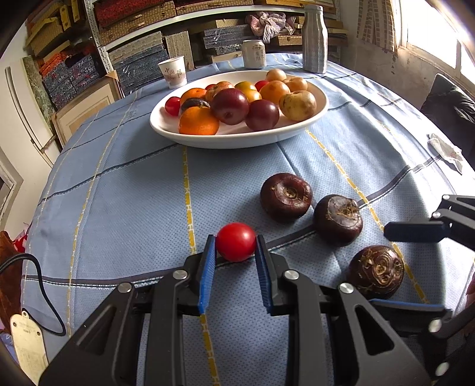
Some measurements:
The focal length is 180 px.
Query: Which is the more distant of the drink can and the white bowl? Answer in a sentence.
Result: When the drink can and the white bowl are compared by camera distance, the farther is the drink can.
Query: Please compare the small red tomato and the paper cup and say which is nearer to the camera. Answer in a sentence.
Result: Of the paper cup and the small red tomato, the one nearer the lens is the small red tomato.
